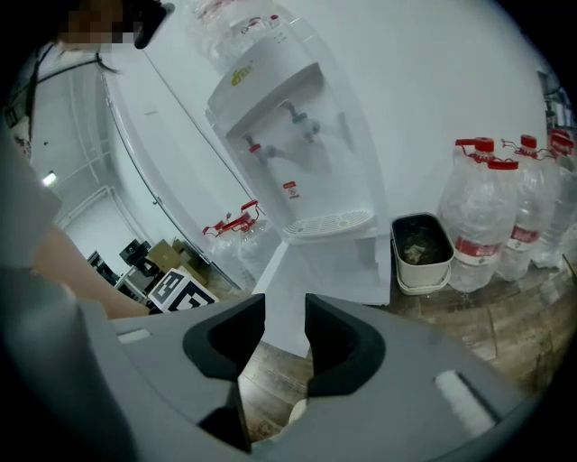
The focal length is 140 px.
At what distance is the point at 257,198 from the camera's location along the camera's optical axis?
1.189ft

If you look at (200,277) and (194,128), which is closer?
(194,128)

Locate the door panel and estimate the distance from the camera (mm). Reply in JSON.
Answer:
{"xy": [324, 280], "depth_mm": 573}

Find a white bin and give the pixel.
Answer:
(421, 253)

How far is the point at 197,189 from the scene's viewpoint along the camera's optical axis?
2.512 feet

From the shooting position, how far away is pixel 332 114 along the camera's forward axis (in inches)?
7.32

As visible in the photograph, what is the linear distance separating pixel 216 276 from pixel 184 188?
1016mm

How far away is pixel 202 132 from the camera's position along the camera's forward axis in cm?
55.3

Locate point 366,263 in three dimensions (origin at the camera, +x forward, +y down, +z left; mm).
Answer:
(530, 150, -345)

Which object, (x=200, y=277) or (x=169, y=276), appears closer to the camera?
(x=169, y=276)

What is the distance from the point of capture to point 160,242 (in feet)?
3.476

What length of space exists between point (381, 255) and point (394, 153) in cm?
34.9

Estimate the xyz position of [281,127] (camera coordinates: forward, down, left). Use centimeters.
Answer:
(23.6, -20.2, 1.0)

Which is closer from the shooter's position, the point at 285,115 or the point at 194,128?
the point at 285,115

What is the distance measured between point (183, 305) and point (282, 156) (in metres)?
0.325

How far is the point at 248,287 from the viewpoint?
92.9 centimetres

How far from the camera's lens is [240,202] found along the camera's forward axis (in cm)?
75.9

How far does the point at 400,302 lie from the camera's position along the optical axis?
1.337 ft

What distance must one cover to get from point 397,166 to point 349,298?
0.547 metres
